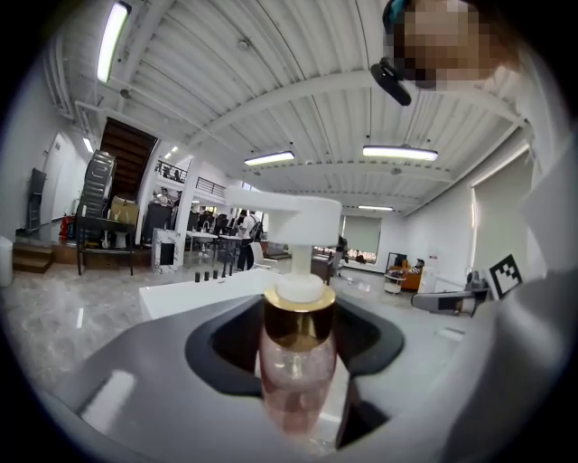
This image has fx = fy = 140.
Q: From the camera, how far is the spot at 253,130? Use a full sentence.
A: The image puts the spot at 253,130 at a depth of 211 cm.
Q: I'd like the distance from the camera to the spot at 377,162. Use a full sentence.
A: The camera sees the spot at 377,162 at a depth of 236 cm.
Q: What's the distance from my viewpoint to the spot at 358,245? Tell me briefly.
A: The depth of the spot at 358,245 is 528 cm.
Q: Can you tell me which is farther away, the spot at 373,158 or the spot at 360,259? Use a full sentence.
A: As for the spot at 373,158 and the spot at 360,259, the farther away is the spot at 360,259.
